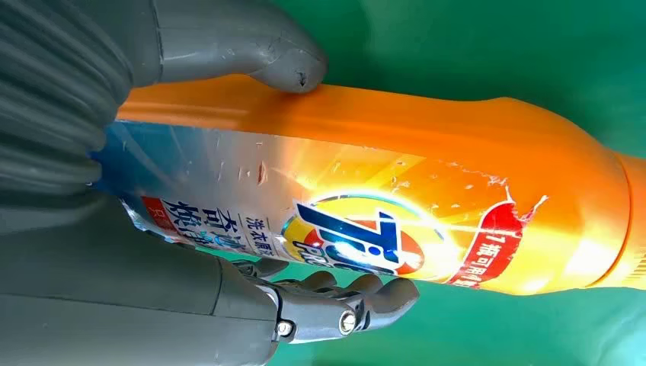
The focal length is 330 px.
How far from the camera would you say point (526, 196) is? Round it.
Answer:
0.10 metres.
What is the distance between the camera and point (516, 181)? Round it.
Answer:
0.10 metres.
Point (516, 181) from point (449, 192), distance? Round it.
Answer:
0.02 metres.
